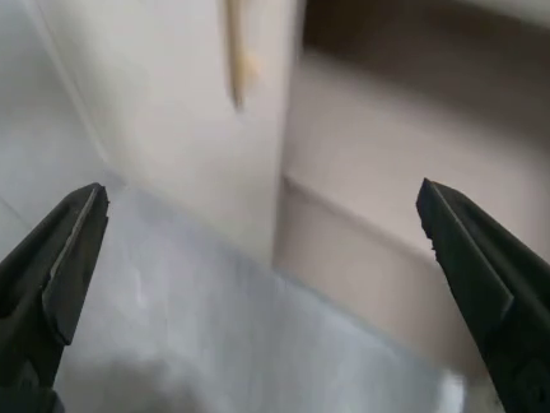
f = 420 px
Point (233, 239) farther than the handle at (238, 38) by? No need to be exact.
=> 44 centimetres.
Depth reading at the shelf at (427, 126)? No need to be exact.
=> 57 centimetres.
I'd like the distance from the camera to point (413, 237). No need to be exact.
=> 52 centimetres.
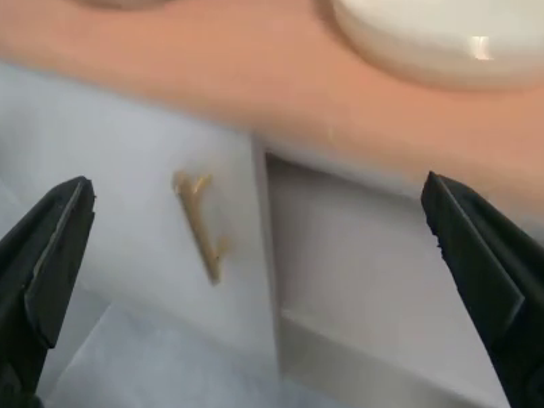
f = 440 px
Point (354, 284) farther than point (174, 18) by? No need to be exact.
=> 26 centimetres.
Depth reading at the dish at (474, 10)? No need to be exact.
=> 26 centimetres.
I'd like the distance from the camera to point (427, 401). No need to be exact.
=> 69 centimetres.
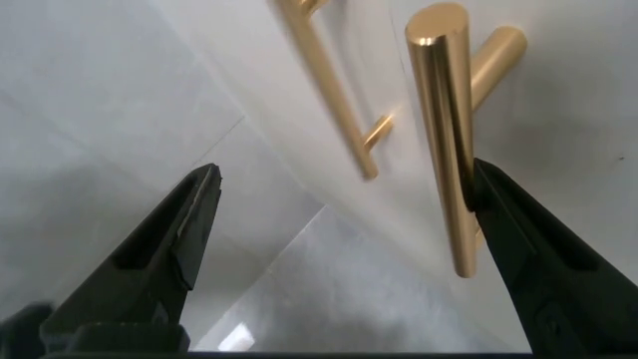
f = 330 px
Point (451, 344) farther than point (121, 20) by? No need to be exact.
=> 17 centimetres.
Depth reading at point (55, 193)? No need to be exact.
=> 48 centimetres.
I'd like the distance from the camera to point (305, 213). No need to be exact.
=> 82 centimetres.
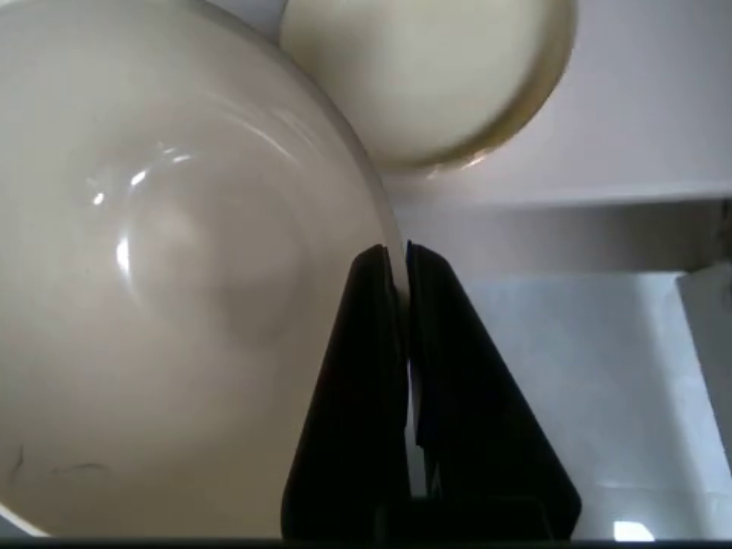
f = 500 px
Depth reading at point (229, 406)? No need to be exact.
=> 16 centimetres.
I'd like the distance from the camera to the shelf at (670, 124). No need to be exact.
=> 24 centimetres.
